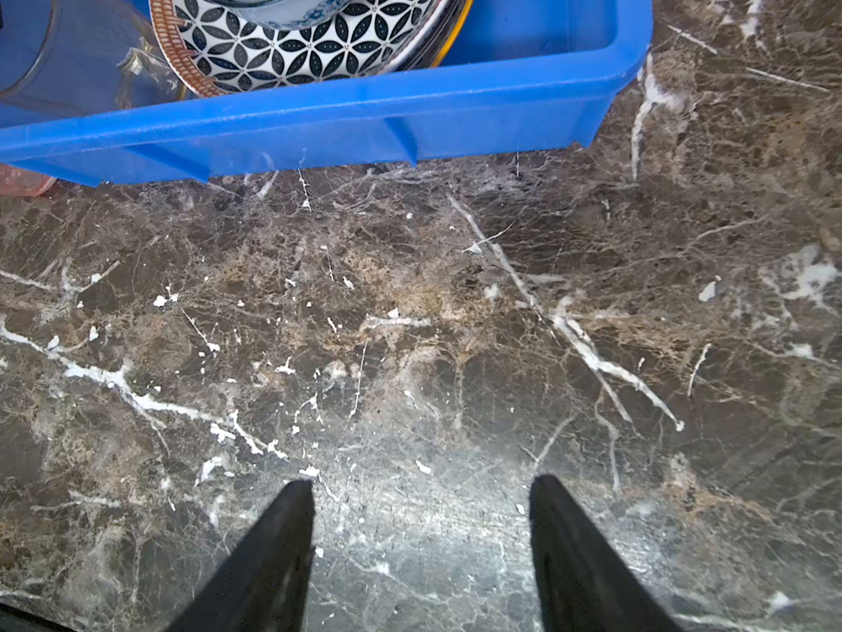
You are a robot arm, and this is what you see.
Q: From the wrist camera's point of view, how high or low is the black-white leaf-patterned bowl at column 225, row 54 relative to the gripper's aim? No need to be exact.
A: Up 83 mm
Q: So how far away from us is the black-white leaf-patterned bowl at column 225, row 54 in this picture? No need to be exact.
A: Roughly 256 mm
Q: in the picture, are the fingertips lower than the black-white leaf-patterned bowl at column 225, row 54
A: Yes
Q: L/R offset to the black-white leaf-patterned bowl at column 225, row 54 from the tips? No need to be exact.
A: Left 120 mm
